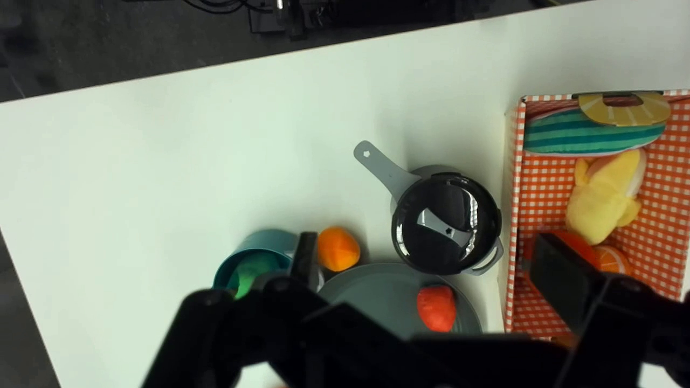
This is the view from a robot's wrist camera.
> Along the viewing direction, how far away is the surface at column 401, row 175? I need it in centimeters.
43.1 centimeters.
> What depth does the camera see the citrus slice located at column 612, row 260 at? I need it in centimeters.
46.6 centimeters.
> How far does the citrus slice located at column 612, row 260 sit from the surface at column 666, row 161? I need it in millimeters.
124 millimeters.
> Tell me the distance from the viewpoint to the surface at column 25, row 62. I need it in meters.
1.305 meters.
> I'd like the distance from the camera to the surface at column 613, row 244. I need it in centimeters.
49.5 centimeters.
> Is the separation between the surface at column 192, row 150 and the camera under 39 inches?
Yes.
